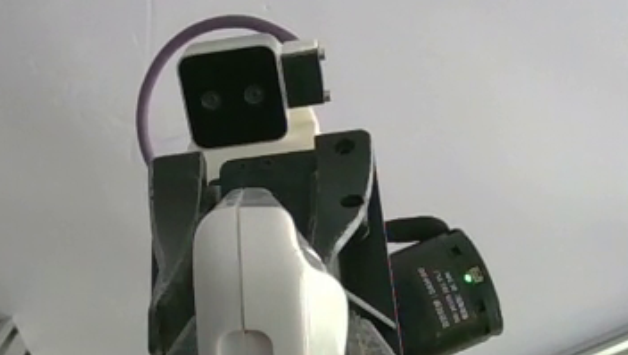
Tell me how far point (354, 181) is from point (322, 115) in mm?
533

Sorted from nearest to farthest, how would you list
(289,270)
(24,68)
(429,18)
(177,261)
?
(289,270), (177,261), (24,68), (429,18)

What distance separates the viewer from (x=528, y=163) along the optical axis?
84.9cm

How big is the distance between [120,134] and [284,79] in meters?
0.489

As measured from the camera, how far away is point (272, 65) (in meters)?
0.321

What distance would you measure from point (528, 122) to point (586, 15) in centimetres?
12.4

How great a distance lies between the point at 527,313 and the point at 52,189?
1.780 feet

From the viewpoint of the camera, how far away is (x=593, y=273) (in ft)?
2.904

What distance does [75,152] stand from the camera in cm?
77.4

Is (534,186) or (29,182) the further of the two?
(534,186)

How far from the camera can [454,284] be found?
354mm

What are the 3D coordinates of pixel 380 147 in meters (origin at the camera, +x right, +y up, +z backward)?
(0.070, 0.031, -0.823)

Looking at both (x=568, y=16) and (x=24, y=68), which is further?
(x=568, y=16)

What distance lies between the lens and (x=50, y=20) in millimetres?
750

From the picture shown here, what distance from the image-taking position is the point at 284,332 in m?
0.098

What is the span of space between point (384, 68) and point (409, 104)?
46 millimetres

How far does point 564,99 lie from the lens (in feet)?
2.758

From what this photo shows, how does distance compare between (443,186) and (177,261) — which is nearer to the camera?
(177,261)

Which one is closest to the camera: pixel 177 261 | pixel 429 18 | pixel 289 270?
pixel 289 270

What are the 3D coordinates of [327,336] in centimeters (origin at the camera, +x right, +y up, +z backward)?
(0.2, -2.2, -10.4)

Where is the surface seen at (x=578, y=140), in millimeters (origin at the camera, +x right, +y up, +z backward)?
(289, 40, -852)

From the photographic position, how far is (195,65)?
319 mm

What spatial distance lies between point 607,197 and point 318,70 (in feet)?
2.093
